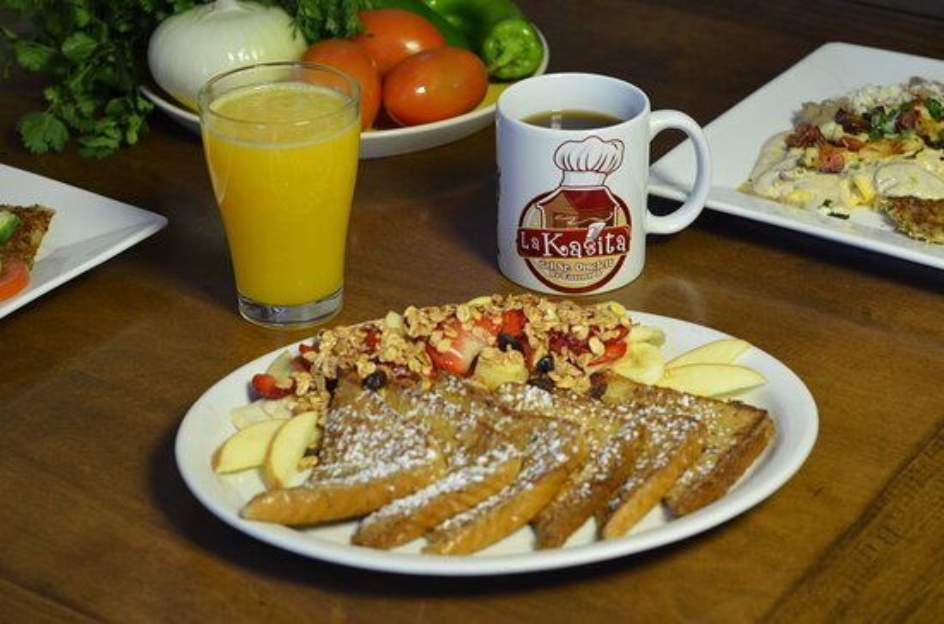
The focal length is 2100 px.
How far off is the white coffee mug near column 582, row 182 from whoever took this picture? Measure in centimetres. Format: JSON
=> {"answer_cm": 111.9}
Could you tell me how far apart the fruit plate near column 520, row 544 and the glass of orange juice near column 284, row 186 really are? Measure in centimetres. Format: JSON
=> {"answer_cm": 27.2}
How much farther from the camera is the glass of orange juice near column 284, row 186 than the french toast slice near column 356, row 465? Measure in centimetres. Format: JSON
=> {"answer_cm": 15.5}
